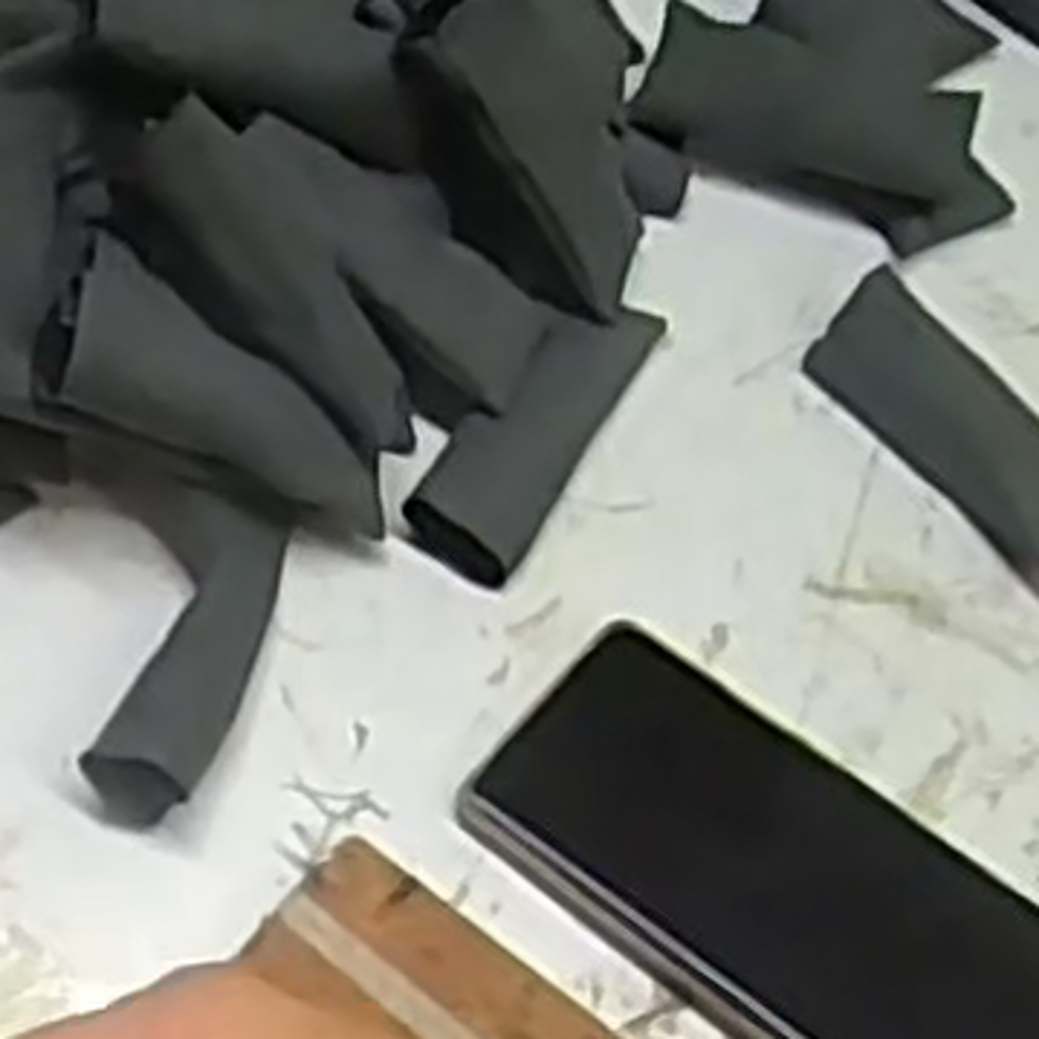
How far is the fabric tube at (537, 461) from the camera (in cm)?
58.8
